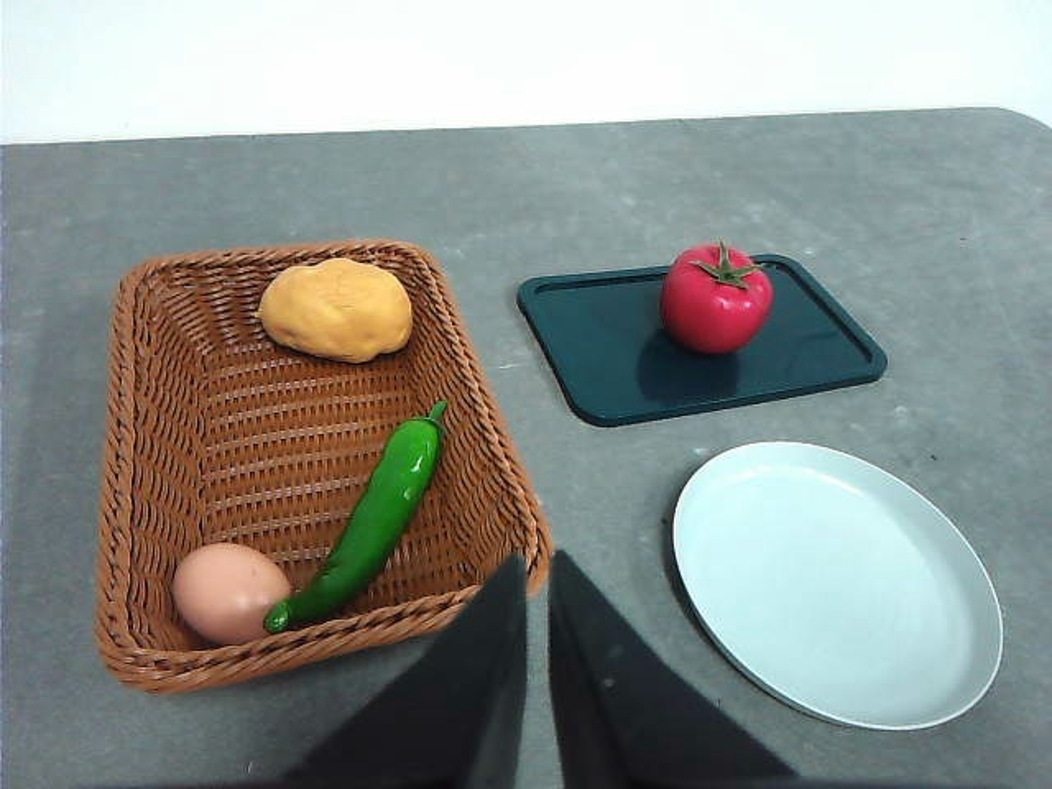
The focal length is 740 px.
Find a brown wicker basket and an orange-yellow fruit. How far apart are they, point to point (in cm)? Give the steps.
Brown wicker basket: pixel (145, 477), depth ≈ 37.3 cm
Orange-yellow fruit: pixel (337, 306), depth ≈ 46.0 cm
Gap across the image ≈ 12.0 cm
Depth gap = 46.0 - 37.3 = 8.7 cm
Straight-line distance = √(gap across the image² + depth gap²) = √(12.0² + 8.7²) = 14.8 cm
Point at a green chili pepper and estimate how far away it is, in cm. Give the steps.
Pixel: (375, 518)
Opposite edges: (350, 513), (396, 544)
Apparent size = √((396 - 350)² + (544 - 513)²) = 55 px
True size ≈ 2.9 cm
Depth = focal length · true size / apparent size = 740 · 2.9 / 55 = 39.0 cm
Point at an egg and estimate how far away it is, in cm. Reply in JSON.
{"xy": [227, 594], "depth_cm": 33.7}
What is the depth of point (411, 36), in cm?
72.3
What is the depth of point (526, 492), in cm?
37.8
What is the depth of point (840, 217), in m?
0.770
